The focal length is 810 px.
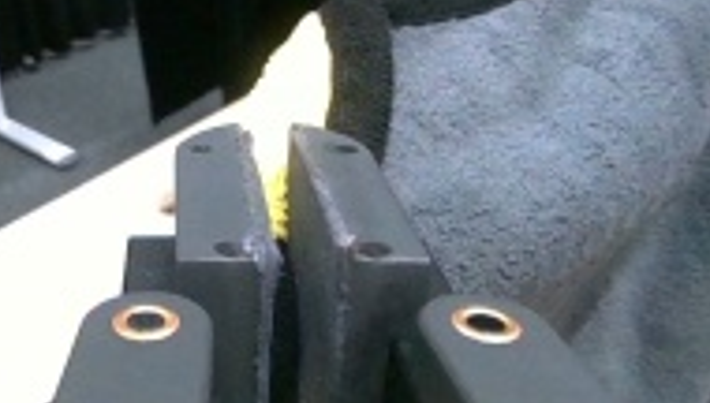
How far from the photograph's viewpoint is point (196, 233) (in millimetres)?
83

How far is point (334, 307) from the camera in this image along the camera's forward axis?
0.080m

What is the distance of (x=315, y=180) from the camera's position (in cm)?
9.3

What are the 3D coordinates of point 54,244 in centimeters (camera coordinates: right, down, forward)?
(-22.9, 3.4, 59.4)

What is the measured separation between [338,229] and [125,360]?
0.088ft

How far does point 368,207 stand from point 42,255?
1.798 feet

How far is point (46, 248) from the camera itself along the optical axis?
59.1 centimetres

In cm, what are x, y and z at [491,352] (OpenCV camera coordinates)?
(1.1, 1.2, 7.1)

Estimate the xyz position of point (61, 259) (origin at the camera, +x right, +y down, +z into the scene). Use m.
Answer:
(-0.217, 0.044, 0.579)

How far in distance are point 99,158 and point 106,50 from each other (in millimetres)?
838

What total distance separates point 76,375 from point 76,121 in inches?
96.49

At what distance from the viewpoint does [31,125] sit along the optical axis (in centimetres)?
232.6

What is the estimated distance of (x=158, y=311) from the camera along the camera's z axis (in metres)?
0.072

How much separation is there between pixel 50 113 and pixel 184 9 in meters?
0.909

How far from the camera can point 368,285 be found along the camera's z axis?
0.259 ft

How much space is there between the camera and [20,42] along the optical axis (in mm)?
2660

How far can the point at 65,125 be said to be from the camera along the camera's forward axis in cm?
232.5
